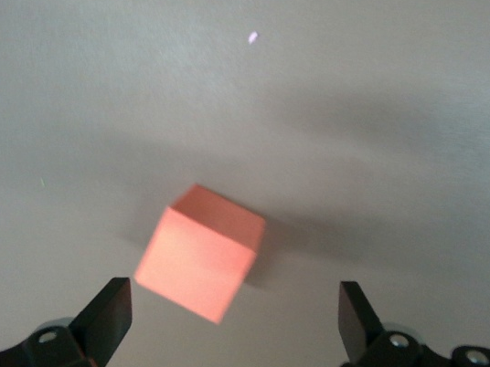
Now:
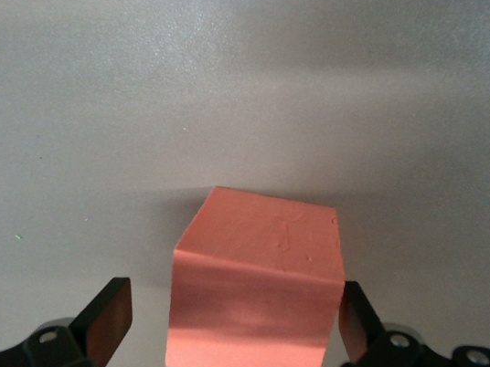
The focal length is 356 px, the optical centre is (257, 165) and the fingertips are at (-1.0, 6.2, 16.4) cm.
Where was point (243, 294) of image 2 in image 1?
[200, 243]
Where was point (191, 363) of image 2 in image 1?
[152, 280]
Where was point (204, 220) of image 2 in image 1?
[187, 199]
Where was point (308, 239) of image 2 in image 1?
[243, 227]
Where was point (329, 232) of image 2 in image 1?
[257, 229]
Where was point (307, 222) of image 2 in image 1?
[246, 220]
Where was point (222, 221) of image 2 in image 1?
[197, 203]
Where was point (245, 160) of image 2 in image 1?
[216, 173]
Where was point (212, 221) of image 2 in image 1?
[191, 201]
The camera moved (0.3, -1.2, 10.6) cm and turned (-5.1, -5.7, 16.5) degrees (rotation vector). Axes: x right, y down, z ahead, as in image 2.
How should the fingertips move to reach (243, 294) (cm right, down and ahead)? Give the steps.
Same point in image 1: (200, 243)
Lens distortion: small
Without the rotation = (200, 243) rotated by (5.1, 5.7, -16.5) degrees = (255, 218)
Disparity in y = 218 - 294 = -76 px
Pixels from centre = 218 - 165 = 53 px
Depth = (focal length · move down - pixels from centre · move ahead) / disparity = (356 · (-1.2) - 53 · 10.6) / (-76) = (-427.2 - 561.8) / (-76) = -989 / (-76) = 13.0 cm
Right of the camera = (x - centre x) · depth / focal length = (243 - 257) · 13.0 / 356 = -0.5 cm
Down from the camera = (y - centre y) · depth / focal length = (294 - 165) · 13.0 / 356 = 4.7 cm
From the fingertips = (right, down, depth) - fingertips = (-0.5, 4.7, 13.0) - (-1.0, 6.2, 16.4) = (0.5, -1.5, -3.4) cm
Would closing now pinch that exact spot? maybe
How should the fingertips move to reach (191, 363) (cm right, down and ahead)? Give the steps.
Same point in image 1: (152, 280)
Lens distortion: small
Without the rotation = (152, 280) rotated by (5.1, 5.7, -16.5) degrees = (222, 263)
Disparity in y = 263 - 363 = -100 px
Pixels from centre = 263 - 165 = 98 px
Depth = (focal length · move down - pixels from centre · move ahead) / disparity = (356 · (-1.2) - 98 · 10.6) / (-100) = (-427.2 - 1038.8) / (-100) = -1466 / (-100) = 14.7 cm
Right of the camera = (x - centre x) · depth / focal length = (191 - 257) · 14.7 / 356 = -2.7 cm
Down from the camera = (y - centre y) · depth / focal length = (363 - 165) · 14.7 / 356 = 8.2 cm
From the fingertips = (right, down, depth) - fingertips = (-2.7, 8.2, 14.7) - (-1.0, 6.2, 16.4) = (-1.7, 2.0, -1.7) cm
Would closing now pinch that exact spot? no
